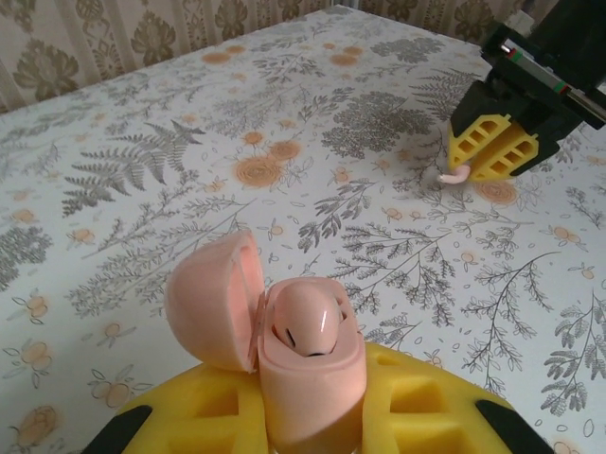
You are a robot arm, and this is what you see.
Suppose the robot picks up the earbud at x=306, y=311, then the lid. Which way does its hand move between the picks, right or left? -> Left.
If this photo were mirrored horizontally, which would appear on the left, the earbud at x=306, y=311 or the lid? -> The earbud.
